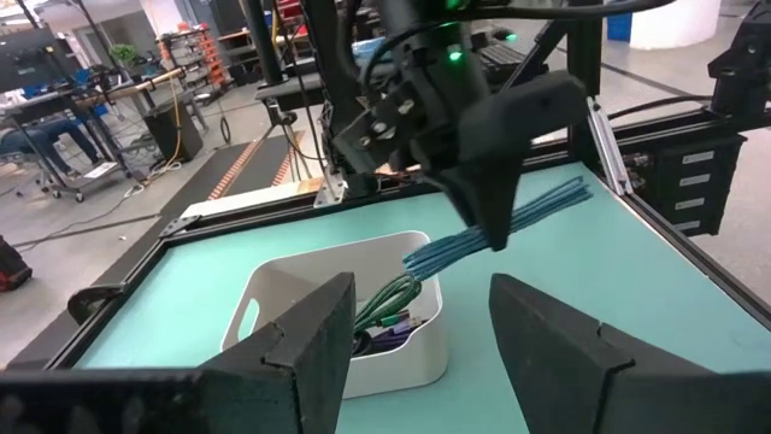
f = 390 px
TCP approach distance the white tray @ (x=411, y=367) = 19 cm
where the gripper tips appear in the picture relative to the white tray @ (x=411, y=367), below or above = above
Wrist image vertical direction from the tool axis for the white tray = down
